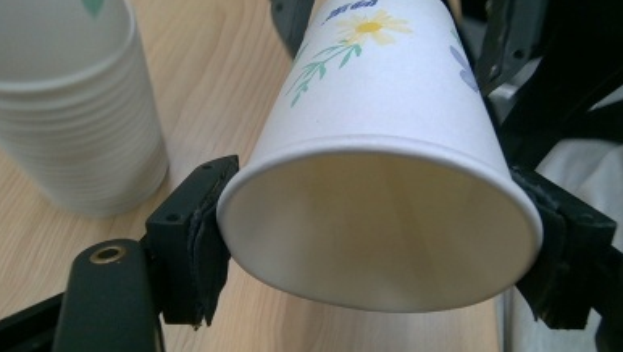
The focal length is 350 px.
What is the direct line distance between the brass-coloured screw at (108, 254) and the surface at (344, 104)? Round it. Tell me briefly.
~6 centimetres
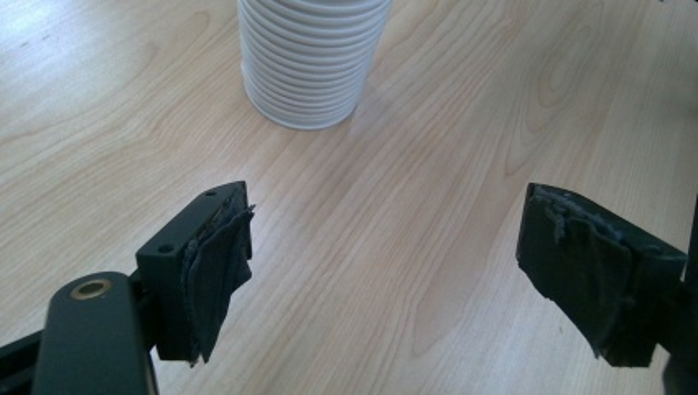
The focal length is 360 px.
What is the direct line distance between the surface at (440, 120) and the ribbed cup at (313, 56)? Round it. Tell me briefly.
~11 centimetres
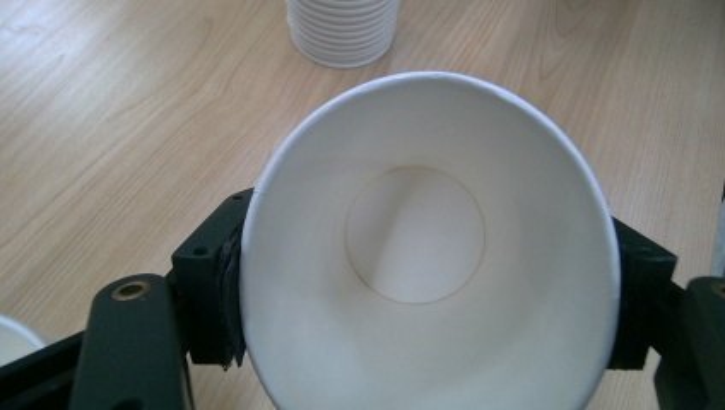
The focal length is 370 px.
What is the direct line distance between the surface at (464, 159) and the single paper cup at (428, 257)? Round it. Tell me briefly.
~3 centimetres
